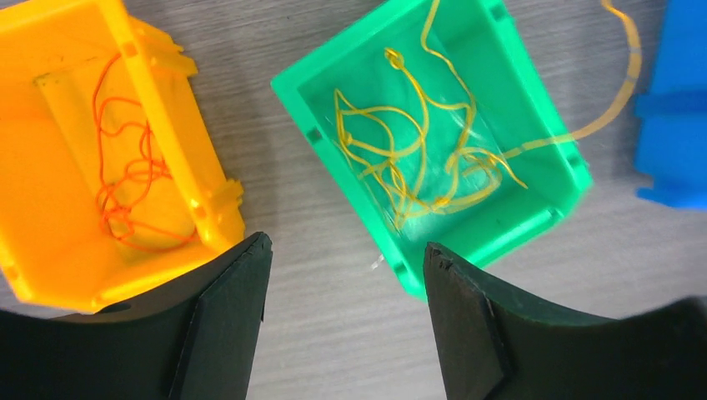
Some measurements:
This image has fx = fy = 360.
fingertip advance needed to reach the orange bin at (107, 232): 7.3 cm.
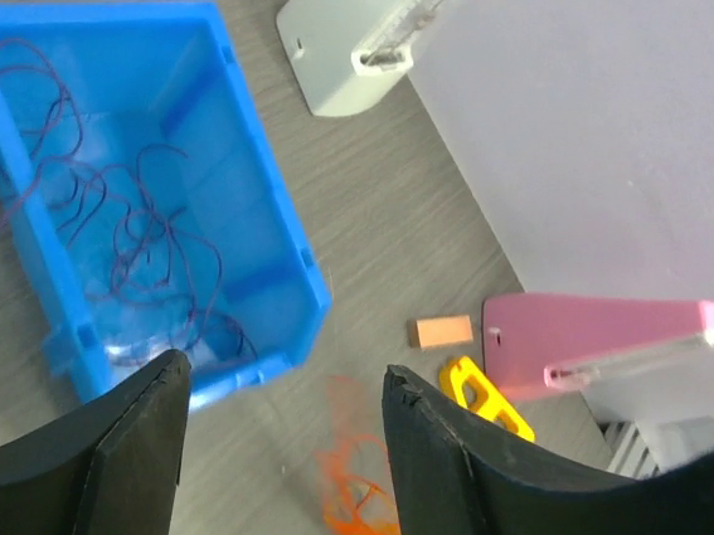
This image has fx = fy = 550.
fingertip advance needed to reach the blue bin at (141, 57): 25.9 cm.
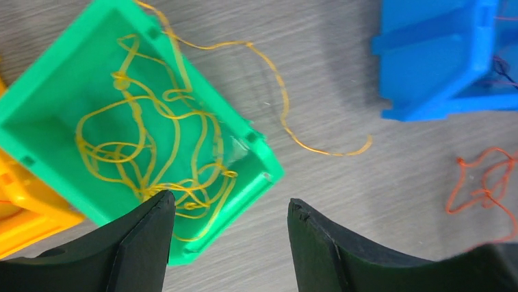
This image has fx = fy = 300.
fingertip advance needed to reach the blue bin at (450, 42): 10.2 cm.
